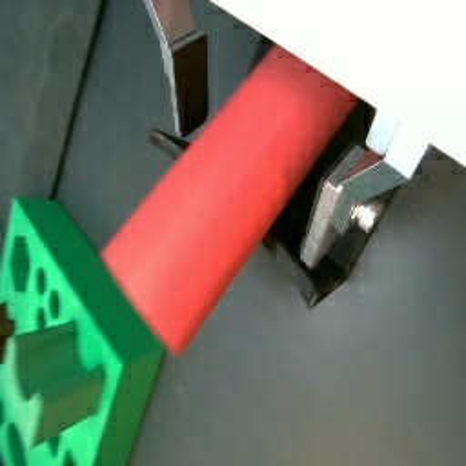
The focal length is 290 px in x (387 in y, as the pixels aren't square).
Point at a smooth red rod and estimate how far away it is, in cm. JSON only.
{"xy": [182, 248], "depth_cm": 11.5}
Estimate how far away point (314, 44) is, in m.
0.075
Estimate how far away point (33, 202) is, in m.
0.343
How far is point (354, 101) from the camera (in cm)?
14.9
